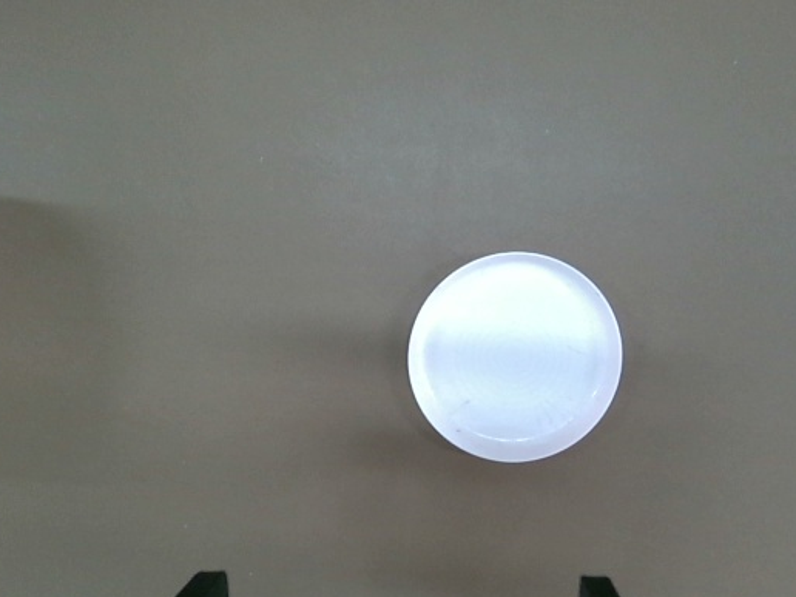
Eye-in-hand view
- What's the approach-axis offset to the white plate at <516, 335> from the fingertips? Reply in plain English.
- Projected onto the approach axis, the distance from the fingertips to the white plate at <516, 335> comes to 369 mm.
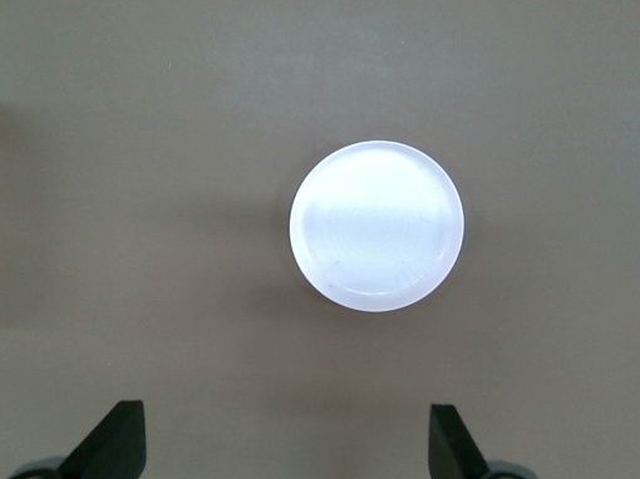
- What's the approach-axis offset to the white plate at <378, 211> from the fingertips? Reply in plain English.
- Projected onto the approach axis, the distance from the fingertips to the white plate at <378, 211> comes to 368 mm.
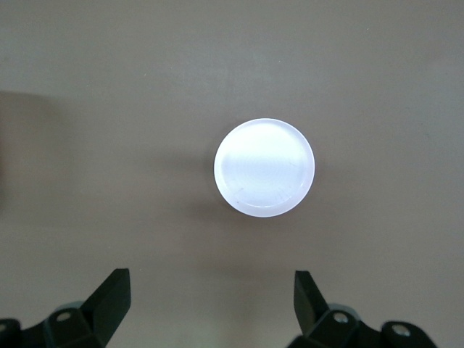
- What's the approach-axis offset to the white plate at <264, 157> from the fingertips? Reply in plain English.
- Projected onto the approach axis, the distance from the fingertips to the white plate at <264, 157> comes to 369 mm.
